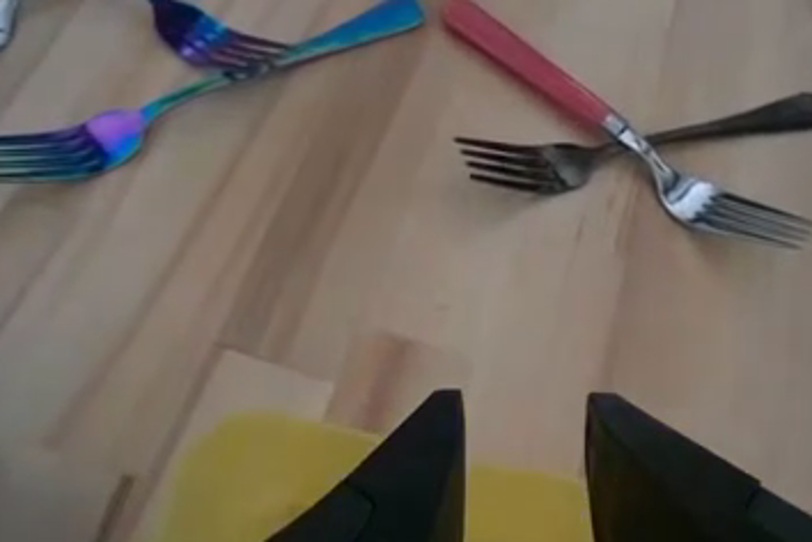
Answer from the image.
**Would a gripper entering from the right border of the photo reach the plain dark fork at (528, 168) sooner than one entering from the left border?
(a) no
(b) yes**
(b) yes

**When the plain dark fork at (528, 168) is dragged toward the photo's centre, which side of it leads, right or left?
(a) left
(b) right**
(a) left

